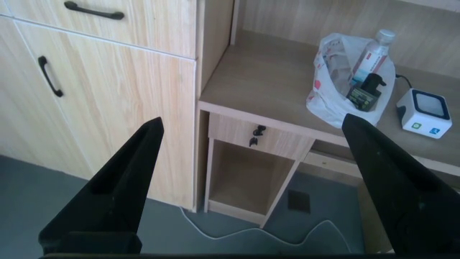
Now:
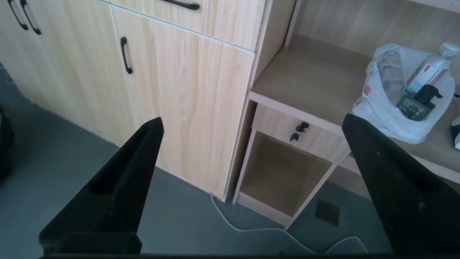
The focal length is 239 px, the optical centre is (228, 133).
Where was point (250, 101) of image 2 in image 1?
[201, 111]
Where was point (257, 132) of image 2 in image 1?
[215, 140]
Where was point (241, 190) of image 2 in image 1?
[210, 198]
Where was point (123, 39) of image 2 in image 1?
[42, 58]
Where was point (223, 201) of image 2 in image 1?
[194, 211]
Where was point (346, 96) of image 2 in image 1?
[299, 91]
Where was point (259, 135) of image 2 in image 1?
[217, 143]
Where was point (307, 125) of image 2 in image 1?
[264, 128]
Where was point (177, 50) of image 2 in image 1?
[109, 65]
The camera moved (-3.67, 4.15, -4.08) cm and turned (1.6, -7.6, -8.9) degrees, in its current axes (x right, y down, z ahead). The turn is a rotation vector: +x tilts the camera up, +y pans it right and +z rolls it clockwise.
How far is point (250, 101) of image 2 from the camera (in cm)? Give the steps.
In image 1: (201, 111)
Lens distortion: small
With the camera's turn undone = (201, 111) rotated by (-1.6, 7.6, 8.9) degrees = (236, 116)
Disparity in y = 116 - 101 = 15 px
Pixels from centre = 116 - 133 = -17 px
Depth = (focal length * move down - pixels from centre * move ahead) / disparity = (239 * 4.15 - (-17) * (-4.08)) / 15 = (991.85 - 69.36) / 15 = 922.49 / 15 = 61.5 cm
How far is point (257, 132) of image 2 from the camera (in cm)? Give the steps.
In image 1: (215, 140)
Lens distortion: small
With the camera's turn undone = (215, 140) rotated by (-1.6, 7.6, 8.9) degrees = (245, 147)
Disparity in y = 147 - 132 = 15 px
Pixels from centre = 147 - 133 = 14 px
Depth = (focal length * move down - pixels from centre * move ahead) / disparity = (239 * 4.15 - 14 * (-4.08)) / 15 = (991.85 - (-57.12)) / 15 = 1048.97 / 15 = 69.9 cm
